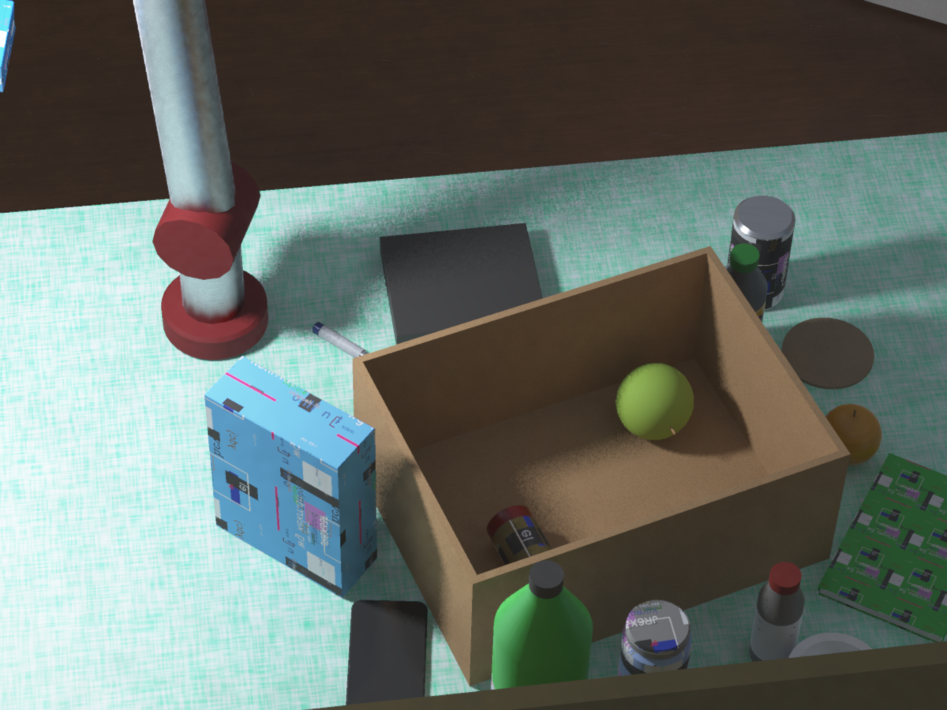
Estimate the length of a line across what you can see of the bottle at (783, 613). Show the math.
Real size ≈ 4.4 cm
Edge pixels: (756, 609), (801, 617)
Apparent size = √((801 − 756)² + (617 − 609)²) = 46 px
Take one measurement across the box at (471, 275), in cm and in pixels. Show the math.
Real size ≈ 16.7 cm
Edge pixels: (386, 290), (534, 265)
Apparent size = √((534 − 386)² + (290 − 265)²) = 150 px
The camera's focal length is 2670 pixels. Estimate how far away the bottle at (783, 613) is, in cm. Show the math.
Depth = focal length × real size / apparent size = 2670 × 4.4 / 46 = 255.4 cm
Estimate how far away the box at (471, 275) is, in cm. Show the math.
Depth = focal length × real size / apparent size = 2670 × 16.7 / 150 = 297.3 cm
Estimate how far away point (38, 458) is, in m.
2.784
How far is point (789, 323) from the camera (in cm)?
292.7
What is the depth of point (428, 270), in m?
2.935
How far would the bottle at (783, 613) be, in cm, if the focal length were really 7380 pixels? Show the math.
Depth = focal length × real size / apparent size = 7380 × 4.4 / 46 = 705.9 cm
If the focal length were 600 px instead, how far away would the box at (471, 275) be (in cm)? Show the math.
Depth = focal length × real size / apparent size = 600 × 16.7 / 150 = 66.8 cm
